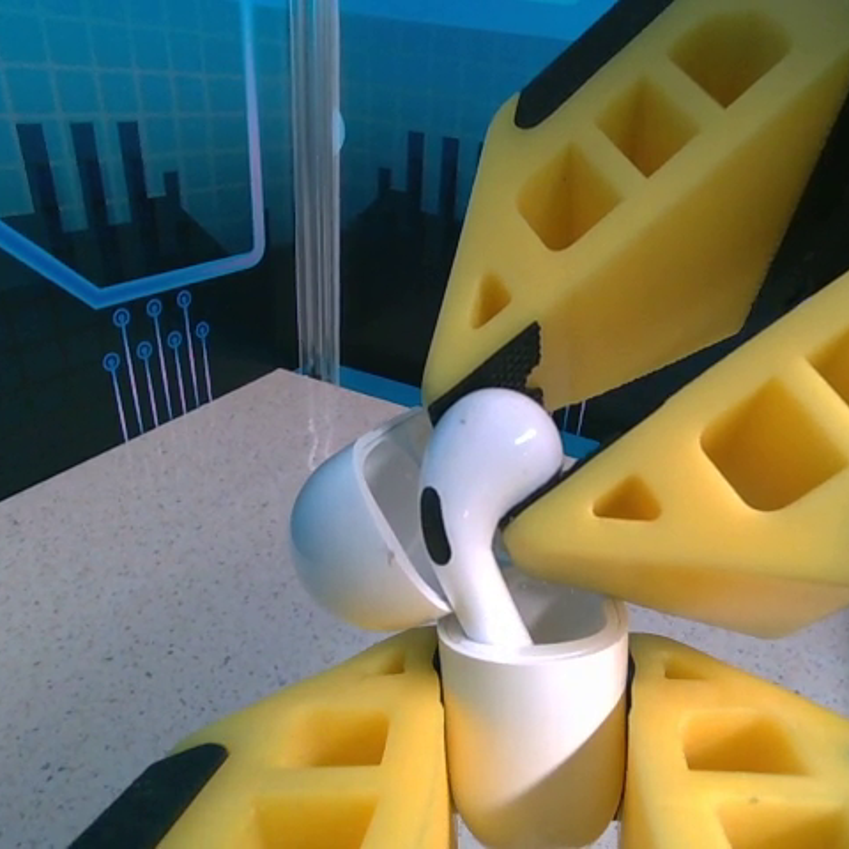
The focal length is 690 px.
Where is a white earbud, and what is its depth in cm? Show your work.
Position in the image: (481, 469)
Edge pixels: (462, 627), (505, 390)
Span in the image = √((505 − 462)² + (627 − 390)²) = 241 px
Physical span ≈ 2.5 cm
Distance = focal length × physical span ÷ span in the image = 690 × 2.5 ÷ 241 = 7.2 cm
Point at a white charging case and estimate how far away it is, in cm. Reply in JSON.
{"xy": [529, 741], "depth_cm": 6.8}
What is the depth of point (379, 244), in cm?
83.0
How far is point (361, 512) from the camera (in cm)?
7.2
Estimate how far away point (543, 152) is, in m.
0.078
